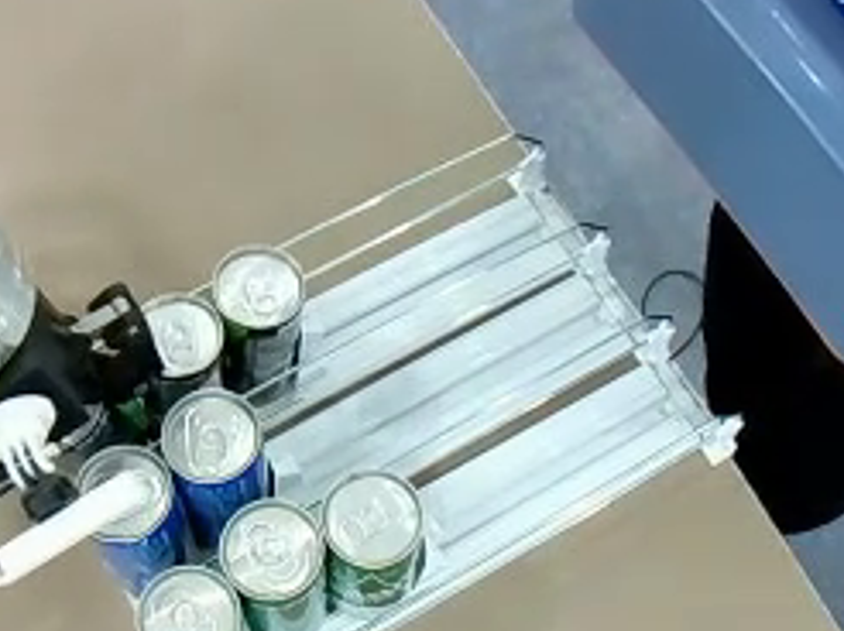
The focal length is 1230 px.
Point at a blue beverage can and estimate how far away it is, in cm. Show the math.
Position in the image: (214, 447)
Edge pixels: (192, 396), (237, 508)
Apparent size = sqrt((237 - 192)**2 + (508 - 396)**2) = 121 px
True size ~ 6.2 cm
Depth = focal length * true size / apparent size = 1230 * 6.2 / 121 = 63.0 cm
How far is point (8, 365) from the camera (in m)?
0.503
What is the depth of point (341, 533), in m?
0.608
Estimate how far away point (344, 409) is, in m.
0.774
